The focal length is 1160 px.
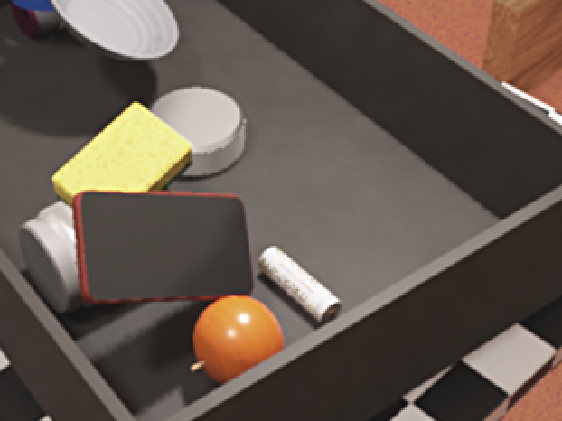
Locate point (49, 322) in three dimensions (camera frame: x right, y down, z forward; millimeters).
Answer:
(-144, 71, 723)

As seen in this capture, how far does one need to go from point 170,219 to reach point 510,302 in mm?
253

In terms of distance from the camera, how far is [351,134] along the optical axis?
1.03 meters

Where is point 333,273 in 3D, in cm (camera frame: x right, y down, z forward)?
(4.0, 4.8, 91.8)

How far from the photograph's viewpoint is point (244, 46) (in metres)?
1.12

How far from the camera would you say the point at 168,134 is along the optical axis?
2.800 feet

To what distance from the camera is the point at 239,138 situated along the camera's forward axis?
3.238ft

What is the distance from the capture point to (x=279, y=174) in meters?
0.99

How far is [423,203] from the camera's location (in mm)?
976

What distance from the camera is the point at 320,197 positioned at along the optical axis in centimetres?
97.6

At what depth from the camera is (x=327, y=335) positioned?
72.5cm
